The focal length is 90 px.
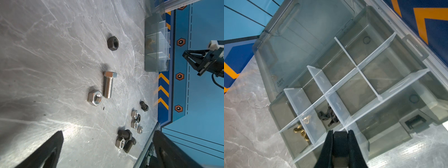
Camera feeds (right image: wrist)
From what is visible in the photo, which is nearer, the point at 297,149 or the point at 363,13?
the point at 363,13

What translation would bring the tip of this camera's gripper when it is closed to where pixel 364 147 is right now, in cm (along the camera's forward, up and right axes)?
(7.5, -6.1, 4.8)

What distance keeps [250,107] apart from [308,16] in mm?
341

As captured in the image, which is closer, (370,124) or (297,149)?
(370,124)

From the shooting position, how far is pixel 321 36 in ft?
0.774

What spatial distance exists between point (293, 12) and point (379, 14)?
0.231 metres

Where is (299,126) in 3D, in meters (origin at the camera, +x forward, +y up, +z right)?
(0.246, -0.099, -0.090)

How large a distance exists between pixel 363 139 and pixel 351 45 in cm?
18.8

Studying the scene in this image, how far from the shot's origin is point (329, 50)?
0.195 m

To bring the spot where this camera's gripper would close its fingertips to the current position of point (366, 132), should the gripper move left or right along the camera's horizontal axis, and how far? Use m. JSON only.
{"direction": "right", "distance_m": 0.062}

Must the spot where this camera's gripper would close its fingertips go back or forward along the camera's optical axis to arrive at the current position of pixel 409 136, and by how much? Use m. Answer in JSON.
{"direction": "forward", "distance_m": 0.039}

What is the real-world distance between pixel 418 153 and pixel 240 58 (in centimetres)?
52.9

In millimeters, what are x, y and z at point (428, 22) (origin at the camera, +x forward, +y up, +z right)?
(161, 106, 170)

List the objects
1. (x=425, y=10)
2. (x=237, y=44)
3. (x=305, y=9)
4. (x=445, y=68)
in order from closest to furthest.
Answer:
(x=425, y=10) → (x=445, y=68) → (x=305, y=9) → (x=237, y=44)

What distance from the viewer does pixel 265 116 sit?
1.041 ft

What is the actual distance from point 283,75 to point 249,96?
0.173m

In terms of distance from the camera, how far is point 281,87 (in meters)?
0.260

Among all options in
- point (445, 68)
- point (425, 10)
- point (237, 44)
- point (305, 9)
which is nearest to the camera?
point (425, 10)

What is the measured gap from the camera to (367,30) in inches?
7.66

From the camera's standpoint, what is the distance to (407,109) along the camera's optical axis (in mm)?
174

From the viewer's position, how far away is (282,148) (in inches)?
11.50

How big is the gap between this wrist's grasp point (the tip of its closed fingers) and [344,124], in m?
0.070

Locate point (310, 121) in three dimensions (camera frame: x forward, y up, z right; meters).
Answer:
(0.211, -0.076, -0.055)

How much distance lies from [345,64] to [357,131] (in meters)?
0.134

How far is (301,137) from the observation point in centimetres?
25.7

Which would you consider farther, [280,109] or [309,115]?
[280,109]

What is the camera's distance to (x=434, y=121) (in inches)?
4.89
